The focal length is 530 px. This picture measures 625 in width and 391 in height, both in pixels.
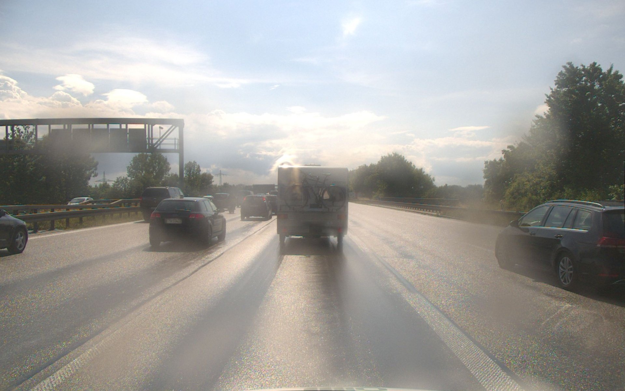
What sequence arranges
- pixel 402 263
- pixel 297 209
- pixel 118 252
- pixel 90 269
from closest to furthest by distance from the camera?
pixel 90 269 → pixel 402 263 → pixel 118 252 → pixel 297 209

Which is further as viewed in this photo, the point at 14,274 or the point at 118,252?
the point at 118,252

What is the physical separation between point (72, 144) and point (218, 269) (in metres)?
43.2

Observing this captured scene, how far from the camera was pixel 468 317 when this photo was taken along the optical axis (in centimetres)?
651

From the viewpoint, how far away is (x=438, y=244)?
54.1 feet

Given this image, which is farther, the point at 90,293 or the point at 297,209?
the point at 297,209

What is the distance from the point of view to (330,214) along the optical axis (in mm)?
15489

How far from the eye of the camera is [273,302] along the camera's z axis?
24.6 feet

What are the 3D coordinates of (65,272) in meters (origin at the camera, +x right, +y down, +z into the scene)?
(-4.94, 1.49, 10.29)

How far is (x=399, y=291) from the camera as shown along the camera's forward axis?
8493 millimetres

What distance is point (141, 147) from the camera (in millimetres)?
48408

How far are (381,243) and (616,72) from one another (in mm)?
20276

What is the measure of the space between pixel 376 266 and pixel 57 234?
13416 mm

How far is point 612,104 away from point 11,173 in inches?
2489

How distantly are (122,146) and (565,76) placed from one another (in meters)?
36.8

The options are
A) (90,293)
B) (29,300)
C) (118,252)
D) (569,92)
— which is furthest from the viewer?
(569,92)

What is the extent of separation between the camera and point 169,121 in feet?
156

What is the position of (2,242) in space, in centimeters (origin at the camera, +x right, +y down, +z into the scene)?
(-750, 113, 1250)

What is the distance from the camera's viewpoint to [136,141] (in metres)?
48.5

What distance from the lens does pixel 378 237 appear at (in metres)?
19.2

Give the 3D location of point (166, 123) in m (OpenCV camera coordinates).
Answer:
(-13.68, -5.92, 47.47)

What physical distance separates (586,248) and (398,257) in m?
5.43

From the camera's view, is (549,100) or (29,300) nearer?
(29,300)
